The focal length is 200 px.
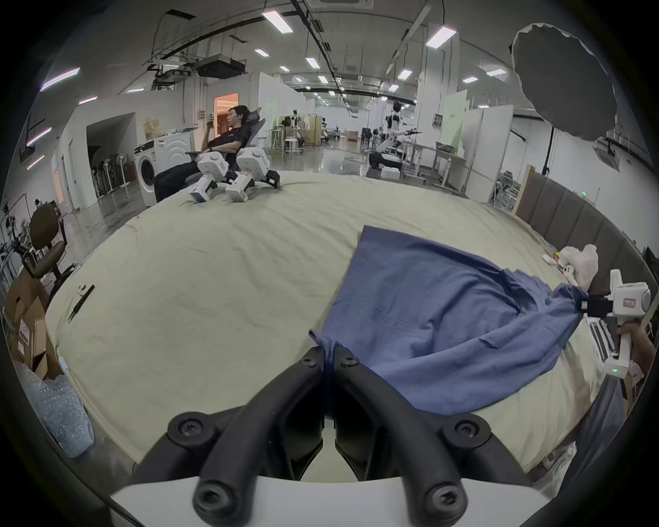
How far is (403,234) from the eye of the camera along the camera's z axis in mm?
433

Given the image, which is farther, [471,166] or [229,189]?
[471,166]

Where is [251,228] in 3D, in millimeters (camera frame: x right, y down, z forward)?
(-190, -86, 440)

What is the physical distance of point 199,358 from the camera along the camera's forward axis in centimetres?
18.5

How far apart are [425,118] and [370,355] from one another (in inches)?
246.73

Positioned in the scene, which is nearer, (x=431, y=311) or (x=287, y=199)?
(x=431, y=311)

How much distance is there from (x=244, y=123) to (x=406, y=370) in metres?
2.087

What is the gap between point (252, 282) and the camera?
11.65 inches

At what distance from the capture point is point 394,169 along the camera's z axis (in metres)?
3.143

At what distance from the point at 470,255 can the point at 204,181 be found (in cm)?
88.1

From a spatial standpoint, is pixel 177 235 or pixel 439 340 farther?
pixel 177 235

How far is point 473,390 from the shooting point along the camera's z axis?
15.1cm

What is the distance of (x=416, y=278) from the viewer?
328 millimetres

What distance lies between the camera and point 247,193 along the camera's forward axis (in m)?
0.653

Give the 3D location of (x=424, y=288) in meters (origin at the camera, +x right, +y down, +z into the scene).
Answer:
(0.163, 0.042, 0.310)

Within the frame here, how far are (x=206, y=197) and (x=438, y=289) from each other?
2.531 feet

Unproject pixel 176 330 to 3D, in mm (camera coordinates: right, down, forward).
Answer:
(-213, 93, 206)

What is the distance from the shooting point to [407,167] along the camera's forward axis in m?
3.922

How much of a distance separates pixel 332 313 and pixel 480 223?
0.750 meters

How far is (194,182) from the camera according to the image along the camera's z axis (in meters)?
1.107

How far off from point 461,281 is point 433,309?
11.6cm

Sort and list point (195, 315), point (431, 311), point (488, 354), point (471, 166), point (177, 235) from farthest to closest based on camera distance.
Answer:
1. point (471, 166)
2. point (177, 235)
3. point (431, 311)
4. point (195, 315)
5. point (488, 354)

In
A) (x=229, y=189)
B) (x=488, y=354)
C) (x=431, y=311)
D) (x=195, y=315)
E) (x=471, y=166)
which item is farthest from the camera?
(x=471, y=166)
